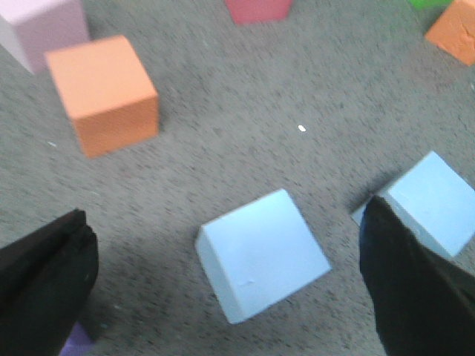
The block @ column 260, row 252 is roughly 7.8 centimeters across.
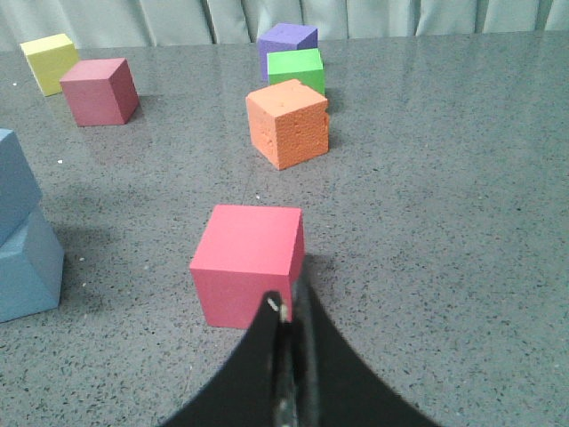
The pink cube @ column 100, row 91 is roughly 8.3 centimeters across.
